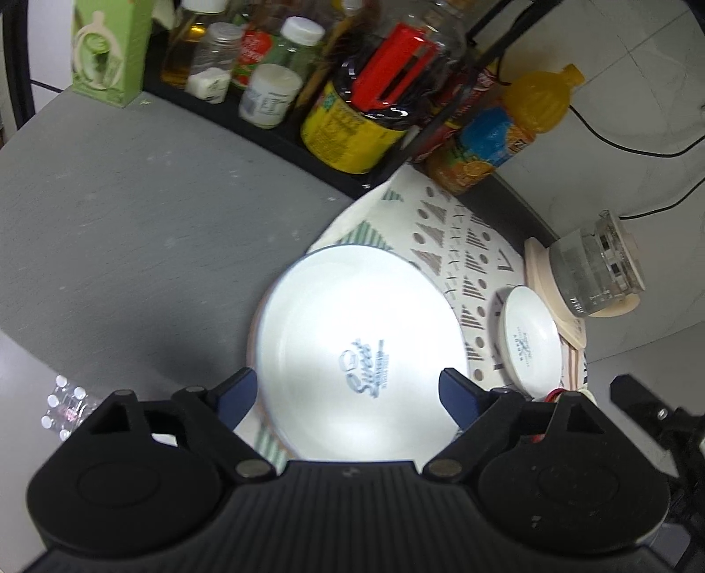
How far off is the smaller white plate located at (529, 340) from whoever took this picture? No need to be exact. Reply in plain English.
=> The depth is 44 centimetres.
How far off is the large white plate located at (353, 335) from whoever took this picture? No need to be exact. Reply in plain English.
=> The depth is 29 centimetres.
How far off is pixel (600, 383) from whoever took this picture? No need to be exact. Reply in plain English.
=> The depth is 90 centimetres.
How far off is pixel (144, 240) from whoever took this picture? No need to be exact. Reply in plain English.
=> The depth is 23 centimetres.
